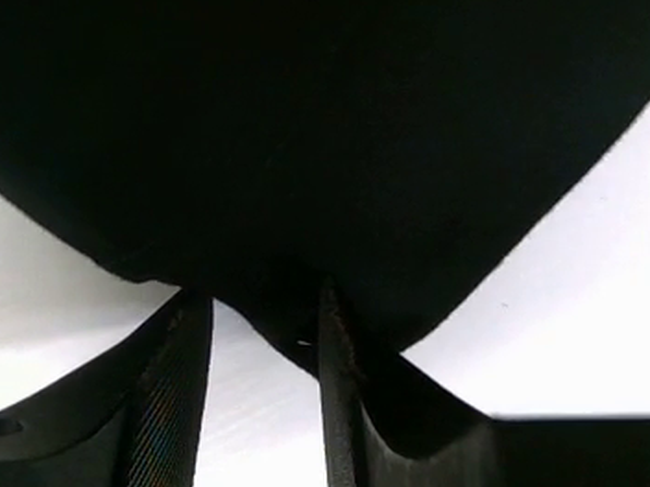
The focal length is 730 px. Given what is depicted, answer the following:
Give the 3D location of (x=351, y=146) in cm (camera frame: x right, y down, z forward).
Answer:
(0.5, -1.7, 13.0)

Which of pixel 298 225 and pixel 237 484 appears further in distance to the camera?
pixel 237 484

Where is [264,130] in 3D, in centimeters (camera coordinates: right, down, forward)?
(-1.0, -2.0, 12.4)

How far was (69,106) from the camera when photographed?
0.370 feet

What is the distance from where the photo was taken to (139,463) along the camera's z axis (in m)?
0.08

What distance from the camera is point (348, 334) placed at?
10.9 centimetres

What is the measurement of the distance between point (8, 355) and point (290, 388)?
6.7 centimetres

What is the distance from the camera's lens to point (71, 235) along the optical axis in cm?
12.9

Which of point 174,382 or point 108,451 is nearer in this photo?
point 108,451

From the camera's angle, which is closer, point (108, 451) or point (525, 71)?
point (108, 451)

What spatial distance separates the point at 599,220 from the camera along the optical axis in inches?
7.05

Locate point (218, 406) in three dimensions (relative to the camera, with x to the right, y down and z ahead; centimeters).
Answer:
(-2.5, 3.9, 17.4)

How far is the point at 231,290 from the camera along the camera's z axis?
0.475ft

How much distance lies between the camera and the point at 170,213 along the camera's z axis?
0.13 m

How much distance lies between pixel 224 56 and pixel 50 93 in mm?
28

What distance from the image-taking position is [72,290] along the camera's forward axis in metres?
0.14

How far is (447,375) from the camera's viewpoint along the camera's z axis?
0.20m

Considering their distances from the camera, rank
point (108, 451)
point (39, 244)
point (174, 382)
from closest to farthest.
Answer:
1. point (108, 451)
2. point (174, 382)
3. point (39, 244)

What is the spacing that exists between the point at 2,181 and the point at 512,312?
12.7 centimetres

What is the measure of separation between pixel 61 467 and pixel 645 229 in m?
0.17

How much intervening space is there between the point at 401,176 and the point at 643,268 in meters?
0.10

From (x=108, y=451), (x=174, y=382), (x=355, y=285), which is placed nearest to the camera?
(x=108, y=451)

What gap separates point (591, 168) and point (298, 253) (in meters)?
0.07
